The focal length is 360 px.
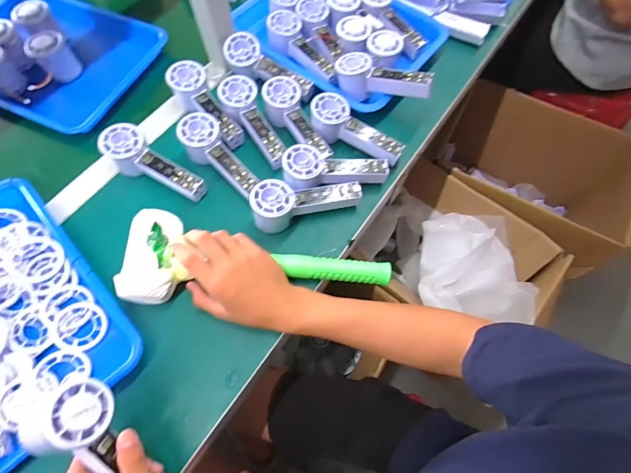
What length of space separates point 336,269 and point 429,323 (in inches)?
5.16

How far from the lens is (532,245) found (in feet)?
2.91

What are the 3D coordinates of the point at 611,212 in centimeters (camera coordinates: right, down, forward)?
(86.3, -6.8, 102.3)

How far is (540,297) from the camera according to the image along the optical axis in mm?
842

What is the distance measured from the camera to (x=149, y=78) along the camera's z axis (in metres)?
0.67

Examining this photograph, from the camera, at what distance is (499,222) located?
0.93 m

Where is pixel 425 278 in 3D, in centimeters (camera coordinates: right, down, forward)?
(25.2, 9.5, 81.8)

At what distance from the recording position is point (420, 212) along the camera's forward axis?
1.01m

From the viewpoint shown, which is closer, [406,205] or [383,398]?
[383,398]

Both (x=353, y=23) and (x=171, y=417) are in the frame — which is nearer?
(x=171, y=417)

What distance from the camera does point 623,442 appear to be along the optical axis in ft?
0.62

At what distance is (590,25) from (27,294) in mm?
1245

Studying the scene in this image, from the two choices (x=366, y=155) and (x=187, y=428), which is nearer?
(x=187, y=428)

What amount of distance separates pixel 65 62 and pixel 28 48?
0.161ft

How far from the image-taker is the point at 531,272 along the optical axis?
35.81 inches

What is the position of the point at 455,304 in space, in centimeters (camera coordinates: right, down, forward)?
(29.9, 14.5, 75.7)

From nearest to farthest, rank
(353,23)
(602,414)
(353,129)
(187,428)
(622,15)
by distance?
(602,414), (187,428), (353,129), (353,23), (622,15)

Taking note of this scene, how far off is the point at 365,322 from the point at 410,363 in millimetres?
69

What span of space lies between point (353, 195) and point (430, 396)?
87.6 centimetres

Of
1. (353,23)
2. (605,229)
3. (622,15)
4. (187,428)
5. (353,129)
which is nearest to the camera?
(187,428)

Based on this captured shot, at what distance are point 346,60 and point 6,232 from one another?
540 millimetres

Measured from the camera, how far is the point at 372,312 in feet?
1.44

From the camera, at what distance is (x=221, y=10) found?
553 mm
